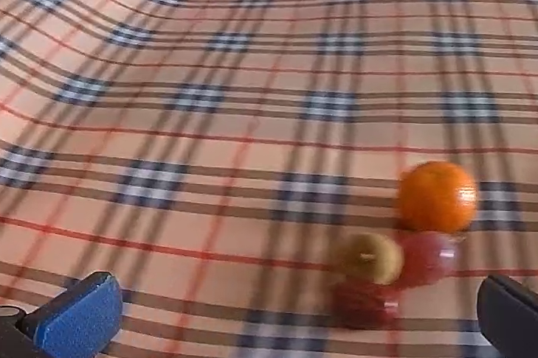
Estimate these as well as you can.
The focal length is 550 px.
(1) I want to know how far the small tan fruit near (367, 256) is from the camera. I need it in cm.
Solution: 24.9 cm
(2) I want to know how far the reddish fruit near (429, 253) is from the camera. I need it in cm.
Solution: 25.2 cm
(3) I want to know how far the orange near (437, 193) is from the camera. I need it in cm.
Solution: 27.3 cm
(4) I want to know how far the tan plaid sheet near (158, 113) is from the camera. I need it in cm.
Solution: 38.9 cm
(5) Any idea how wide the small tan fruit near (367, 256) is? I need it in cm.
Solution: 2.3 cm
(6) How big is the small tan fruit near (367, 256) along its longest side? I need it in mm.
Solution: 32 mm
